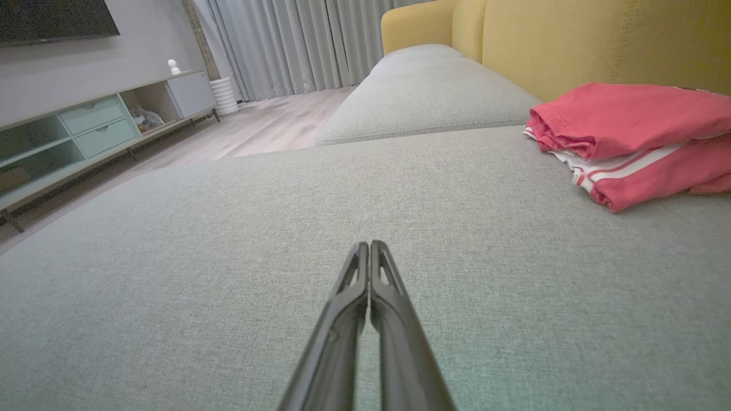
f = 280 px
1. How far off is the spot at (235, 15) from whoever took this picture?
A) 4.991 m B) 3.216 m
B) 3.216 m
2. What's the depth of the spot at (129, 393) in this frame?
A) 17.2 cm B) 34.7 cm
A) 17.2 cm
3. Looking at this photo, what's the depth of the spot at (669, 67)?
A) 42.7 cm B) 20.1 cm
A) 42.7 cm
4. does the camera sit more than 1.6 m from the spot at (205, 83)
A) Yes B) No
A) Yes
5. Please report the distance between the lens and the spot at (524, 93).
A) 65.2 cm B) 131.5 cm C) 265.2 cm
A) 65.2 cm
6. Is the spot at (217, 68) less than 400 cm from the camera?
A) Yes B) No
A) Yes
